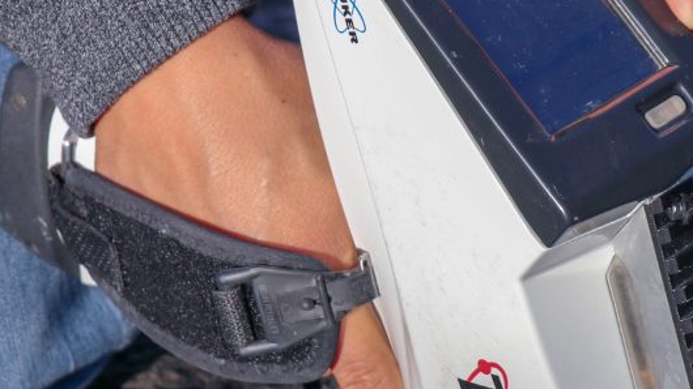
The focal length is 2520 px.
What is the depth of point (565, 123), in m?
0.830
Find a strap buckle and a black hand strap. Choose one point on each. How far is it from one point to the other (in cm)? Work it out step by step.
Strap buckle: pixel (297, 300), depth ~ 91.9 cm
Black hand strap: pixel (207, 285), depth ~ 92.9 cm
Gap in the image plane ~ 3.5 cm
Depth gap = 92.9 - 91.9 = 1.0 cm
Distance = sqrt(gap in the image plane**2 + depth gap**2) = sqrt(3.5**2 + 1.0**2) = 3.6 cm
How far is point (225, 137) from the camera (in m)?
0.924
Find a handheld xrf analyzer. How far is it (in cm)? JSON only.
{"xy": [488, 226], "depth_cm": 84.3}
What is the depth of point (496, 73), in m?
0.830
